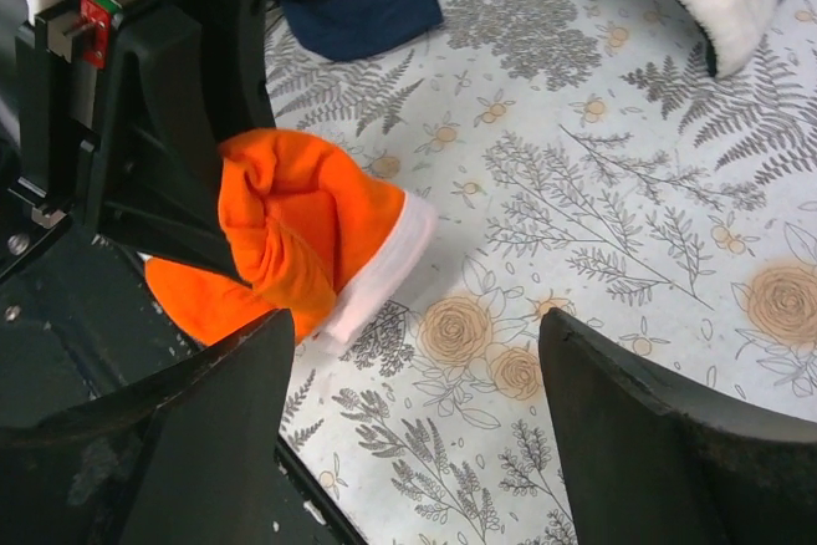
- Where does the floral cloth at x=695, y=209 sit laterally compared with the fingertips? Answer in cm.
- 15.5 cm to the right
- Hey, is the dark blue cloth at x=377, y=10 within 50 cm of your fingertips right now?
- yes
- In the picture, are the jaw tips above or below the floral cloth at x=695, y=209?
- below
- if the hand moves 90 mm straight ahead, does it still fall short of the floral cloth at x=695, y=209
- yes
